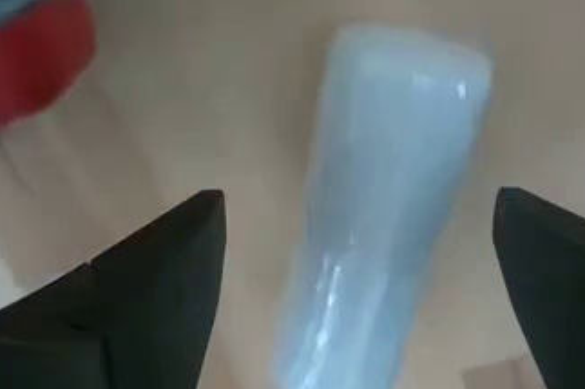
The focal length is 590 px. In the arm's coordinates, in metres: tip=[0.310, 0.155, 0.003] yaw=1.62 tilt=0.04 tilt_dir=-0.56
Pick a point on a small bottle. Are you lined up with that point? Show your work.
Small bottle: at (408, 80)
Where the gripper would land: (360, 207)
Error right in the image ≈ 0.007 m
Error up in the image ≈ 0.024 m
Image right, in the arm's axes = (cos(yaw), sin(yaw)) = (cos(1.62), sin(1.62)) = (-0.049, 0.999)
Image up, in the arm's axes = (-sin(yaw), cos(yaw)) = (-0.999, -0.049)
Move = error right * image right + error up * image up = 0.007 * (-0.049, 0.999) + 0.024 * (-0.999, -0.049) = (-0.024, 0.006) m
Goal = tip + move = (0.310, 0.155) + (-0.024, 0.006) = (0.286, 0.161) m
Distance to move = sqrt((-0.024)^2 + 0.006^2) = 0.025 m
Lined up (within 0.02 m)? 0.025 >= 0.02, so no
